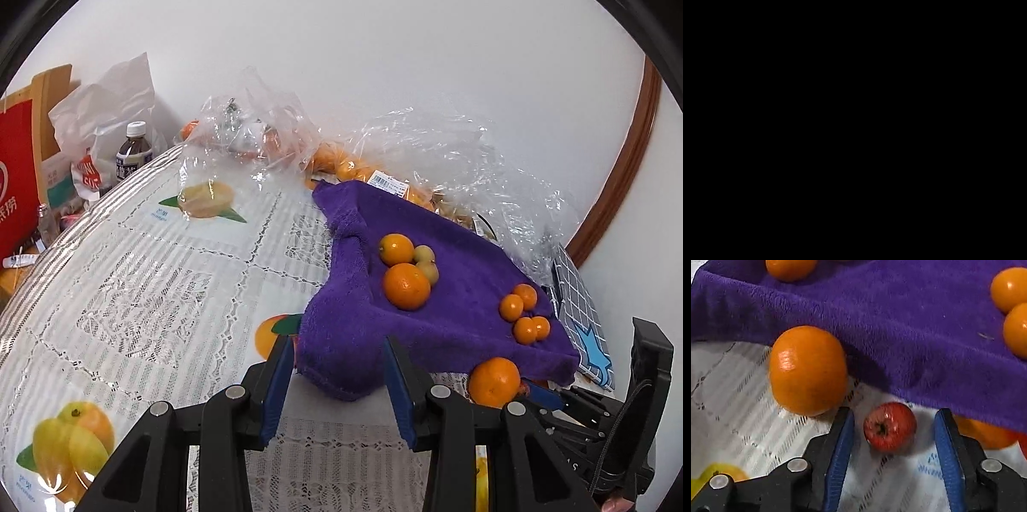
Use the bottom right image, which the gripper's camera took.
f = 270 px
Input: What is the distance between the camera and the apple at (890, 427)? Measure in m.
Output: Around 0.108 m
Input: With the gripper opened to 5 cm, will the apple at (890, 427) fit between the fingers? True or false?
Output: True
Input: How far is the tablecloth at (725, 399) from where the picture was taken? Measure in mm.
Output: Around 131 mm
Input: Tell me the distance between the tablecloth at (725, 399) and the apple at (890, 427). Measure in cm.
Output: Around 10.0 cm
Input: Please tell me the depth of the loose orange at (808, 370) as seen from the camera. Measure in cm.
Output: Around 10.4 cm
